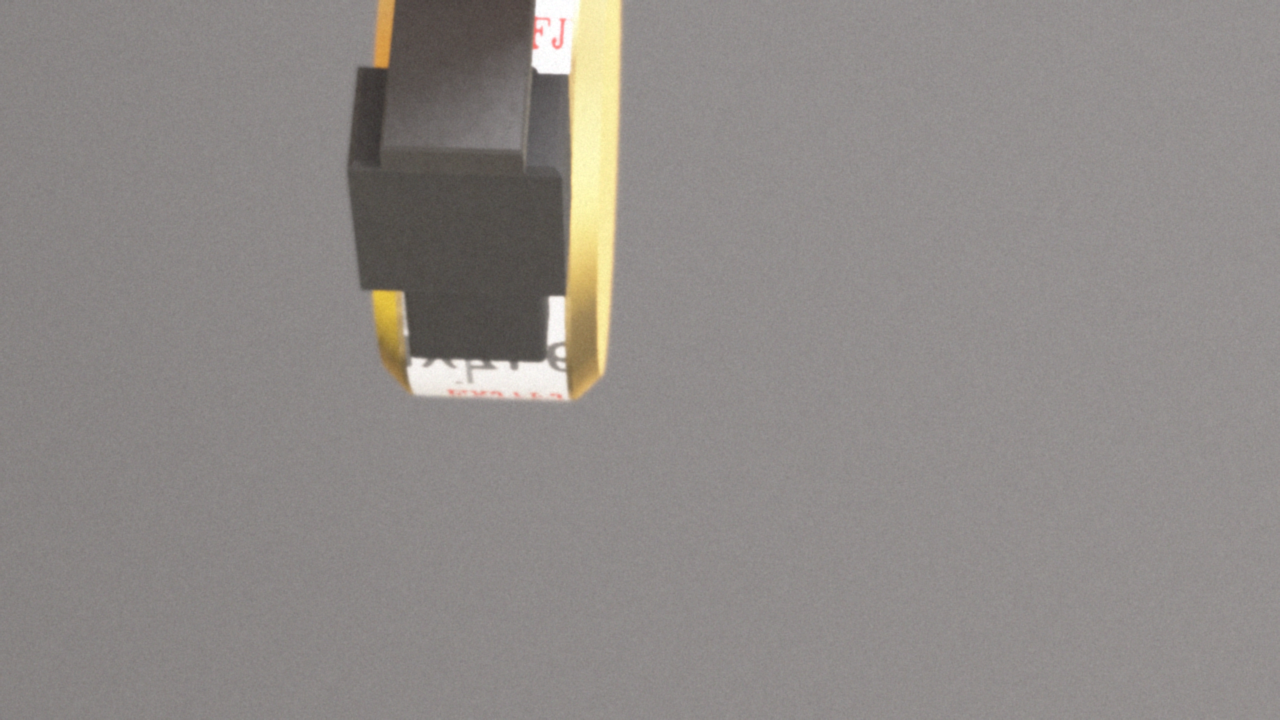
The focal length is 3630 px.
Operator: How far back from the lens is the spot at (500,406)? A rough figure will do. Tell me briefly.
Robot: The spot at (500,406) has a depth from the camera of 88 cm.
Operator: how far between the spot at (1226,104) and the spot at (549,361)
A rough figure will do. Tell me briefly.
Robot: The straight-line distance between the spot at (1226,104) and the spot at (549,361) is 41 cm.
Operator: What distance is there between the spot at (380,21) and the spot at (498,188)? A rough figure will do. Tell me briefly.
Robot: The spot at (380,21) and the spot at (498,188) are 7 cm apart.
